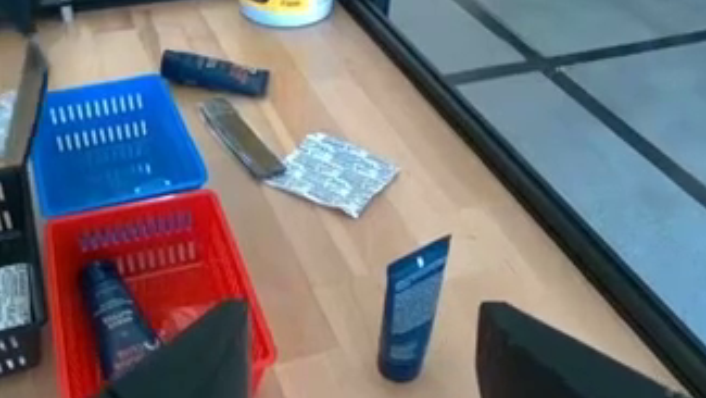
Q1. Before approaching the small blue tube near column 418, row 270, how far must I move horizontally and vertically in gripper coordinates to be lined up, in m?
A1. Right by 0.050 meters; down by 0.109 meters

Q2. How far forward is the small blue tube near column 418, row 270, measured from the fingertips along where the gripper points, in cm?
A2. 25.1 centimeters

